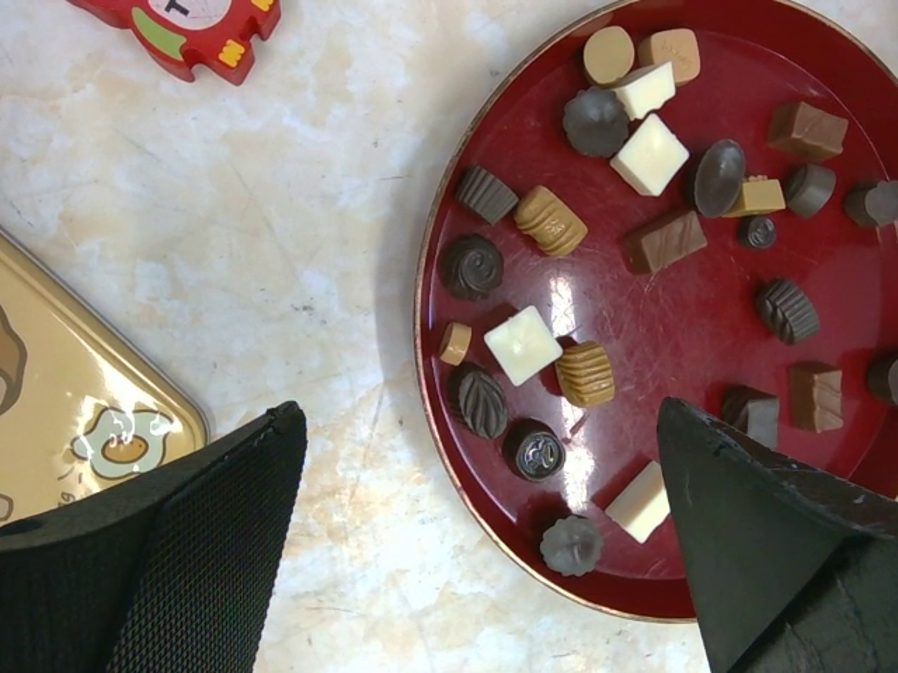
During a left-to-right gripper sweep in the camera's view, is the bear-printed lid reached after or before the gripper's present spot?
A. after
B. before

B

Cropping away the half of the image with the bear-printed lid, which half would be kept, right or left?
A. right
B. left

A

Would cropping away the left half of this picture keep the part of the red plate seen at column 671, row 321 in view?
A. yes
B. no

A

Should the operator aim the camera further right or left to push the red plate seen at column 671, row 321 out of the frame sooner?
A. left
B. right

A

